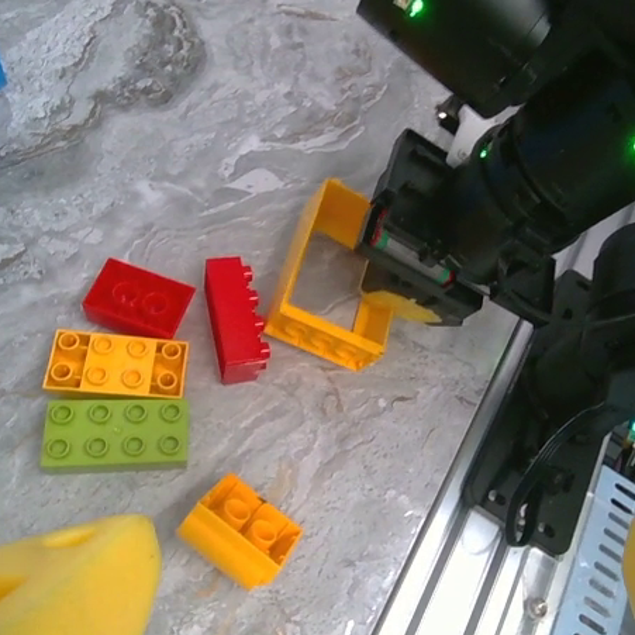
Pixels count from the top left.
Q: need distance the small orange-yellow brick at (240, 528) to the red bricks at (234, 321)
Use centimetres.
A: Approximately 10.4 cm.
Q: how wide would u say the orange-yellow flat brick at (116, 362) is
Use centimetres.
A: It's about 3.2 cm across.
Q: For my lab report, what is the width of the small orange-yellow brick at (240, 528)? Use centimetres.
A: I'd put it at 4.8 cm.
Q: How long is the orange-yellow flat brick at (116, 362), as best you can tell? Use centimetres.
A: I make the orange-yellow flat brick at (116, 362) about 6.5 cm.
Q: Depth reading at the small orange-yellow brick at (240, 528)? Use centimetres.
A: 26.0 cm.
